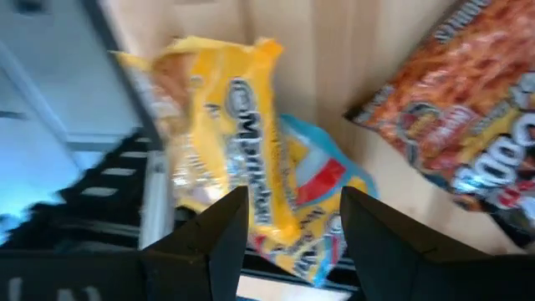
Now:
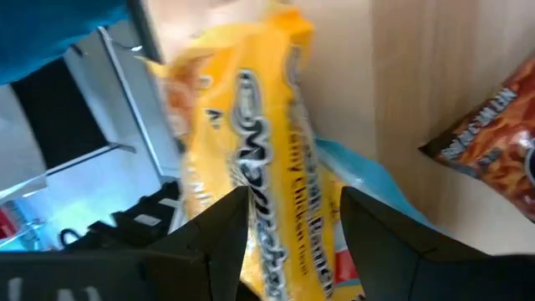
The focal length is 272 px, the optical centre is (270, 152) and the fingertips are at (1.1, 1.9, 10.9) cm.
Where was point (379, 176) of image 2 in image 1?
[321, 135]
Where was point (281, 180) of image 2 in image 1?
[268, 149]
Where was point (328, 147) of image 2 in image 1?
[286, 118]
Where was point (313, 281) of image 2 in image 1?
[285, 207]
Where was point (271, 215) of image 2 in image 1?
[262, 171]
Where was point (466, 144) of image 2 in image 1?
[368, 114]
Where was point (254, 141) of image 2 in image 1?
[249, 127]
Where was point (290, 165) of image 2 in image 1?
[272, 139]
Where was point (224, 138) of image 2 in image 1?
[223, 124]
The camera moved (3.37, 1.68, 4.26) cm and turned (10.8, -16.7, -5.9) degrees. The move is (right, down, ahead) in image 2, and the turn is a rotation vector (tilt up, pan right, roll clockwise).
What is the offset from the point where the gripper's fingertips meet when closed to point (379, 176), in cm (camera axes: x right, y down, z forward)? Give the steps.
Same point in image 1: (321, 135)
Lens distortion: small
Corrected for the turn = (321, 135) rotated by (-10.8, 16.7, 5.9) degrees = (410, 198)
Parallax in x = 410 - 379 = 31 px
Pixels from centre = 410 - 270 = 140 px
Depth = (focal length · move right - pixels from centre · move ahead) / parallax = (272 · 3.37 - 140 · 4.26) / 31 = (916.64 - 596.4) / 31 = 320.24 / 31 = 10.3 cm
Right of the camera = (x - centre x) · depth / focal length = (379 - 270) · 10.3 / 272 = 4.1 cm
Down from the camera = (y - centre y) · depth / focal length = (176 - 152) · 10.3 / 272 = 0.9 cm
From the fingertips = (right, down, depth) - fingertips = (4.1, 0.9, 10.3) - (1.1, 1.9, 10.9) = (3.0, -1.0, -0.6) cm
If I closed now, would that point be between the fingertips? maybe
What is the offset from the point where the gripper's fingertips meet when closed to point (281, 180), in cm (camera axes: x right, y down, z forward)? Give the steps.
Same point in image 1: (268, 149)
Lens distortion: small
Corrected for the turn = (268, 149) rotated by (-10.8, 16.7, 5.9) degrees = (348, 206)
Parallax in x = 348 - 281 = 67 px
Pixels from centre = 348 - 270 = 78 px
Depth = (focal length · move right - pixels from centre · move ahead) / parallax = (272 · 3.37 - 78 · 4.26) / 67 = (916.64 - 332.28) / 67 = 584.36 / 67 = 8.7 cm
Right of the camera = (x - centre x) · depth / focal length = (281 - 270) · 8.7 / 272 = 0.4 cm
Down from the camera = (y - centre y) · depth / focal length = (180 - 152) · 8.7 / 272 = 0.9 cm
From the fingertips = (right, down, depth) - fingertips = (0.4, 0.9, 8.7) - (1.1, 1.9, 10.9) = (-0.7, -1.0, -2.2) cm
If I closed now, would that point be between the fingertips? maybe
